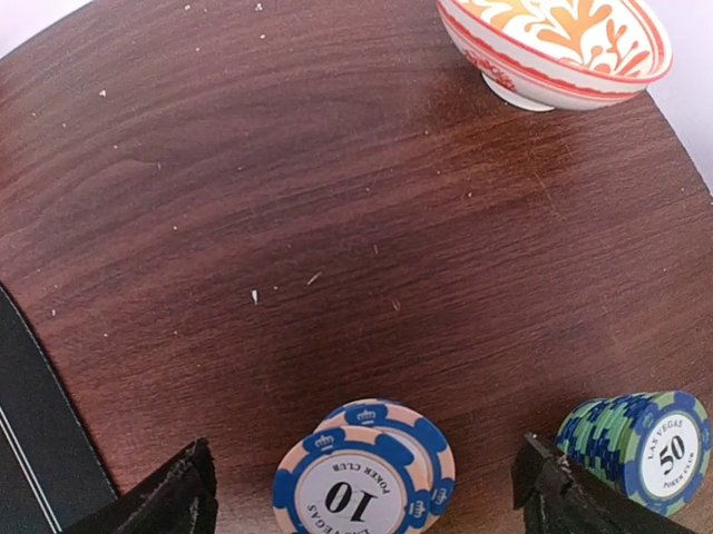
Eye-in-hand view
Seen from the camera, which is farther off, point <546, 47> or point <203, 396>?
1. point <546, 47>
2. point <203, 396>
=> 1
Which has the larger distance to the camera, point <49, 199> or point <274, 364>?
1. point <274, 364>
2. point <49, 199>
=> 2
